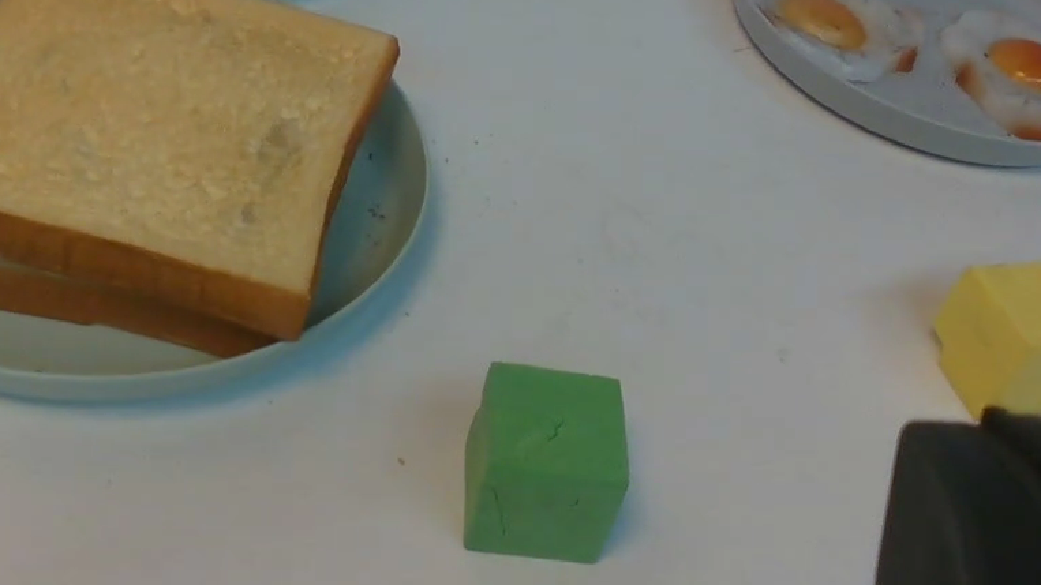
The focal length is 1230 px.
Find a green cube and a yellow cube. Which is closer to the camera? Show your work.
Green cube: at (543, 462), depth ≈ 28.4 cm
Yellow cube: at (1022, 336), depth ≈ 35.9 cm
Comparison: 28.4 < 35.9
Closer to the camera: green cube
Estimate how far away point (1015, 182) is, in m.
0.483
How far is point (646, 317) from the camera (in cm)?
38.1
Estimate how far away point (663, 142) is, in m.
0.452
